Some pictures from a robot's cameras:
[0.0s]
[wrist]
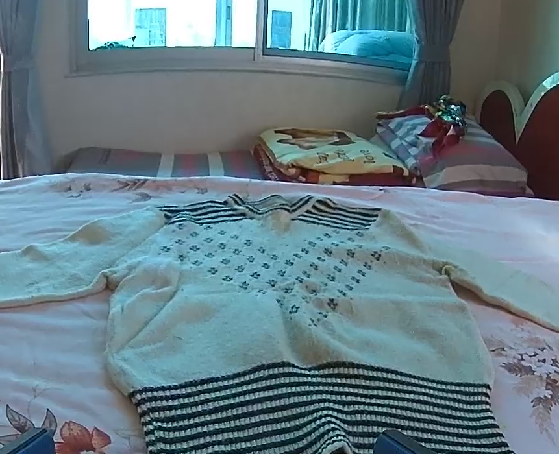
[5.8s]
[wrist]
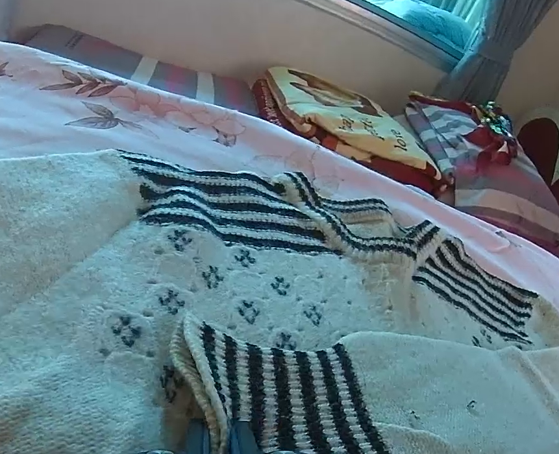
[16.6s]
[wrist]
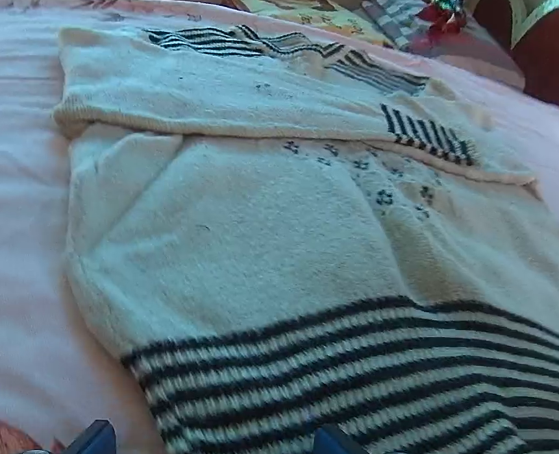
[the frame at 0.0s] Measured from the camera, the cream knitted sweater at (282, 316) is 46 cm away.
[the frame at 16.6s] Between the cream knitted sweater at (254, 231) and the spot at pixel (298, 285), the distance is 4 cm.
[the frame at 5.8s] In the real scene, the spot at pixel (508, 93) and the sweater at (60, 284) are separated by 214 cm, point to point.
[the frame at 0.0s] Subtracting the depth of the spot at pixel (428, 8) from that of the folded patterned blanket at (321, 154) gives -34 cm.
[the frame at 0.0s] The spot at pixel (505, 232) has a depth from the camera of 78 cm.
